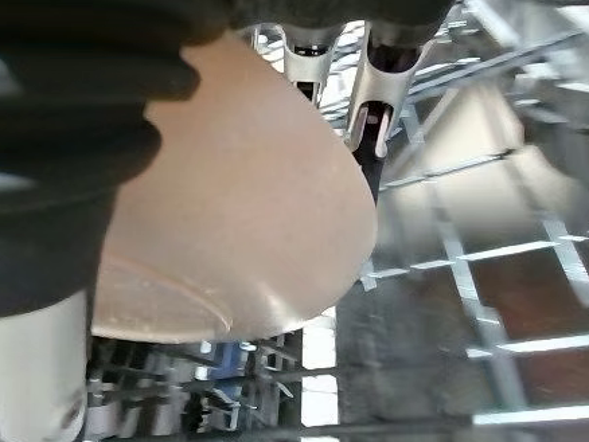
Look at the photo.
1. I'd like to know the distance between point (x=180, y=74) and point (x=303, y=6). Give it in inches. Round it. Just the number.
1
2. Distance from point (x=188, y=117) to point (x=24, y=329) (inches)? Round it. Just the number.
2
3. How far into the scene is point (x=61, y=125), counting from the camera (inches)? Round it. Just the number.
2
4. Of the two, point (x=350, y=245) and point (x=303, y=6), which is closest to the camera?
point (x=303, y=6)
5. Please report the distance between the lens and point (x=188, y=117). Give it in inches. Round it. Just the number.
3
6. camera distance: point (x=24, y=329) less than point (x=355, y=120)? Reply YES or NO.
YES
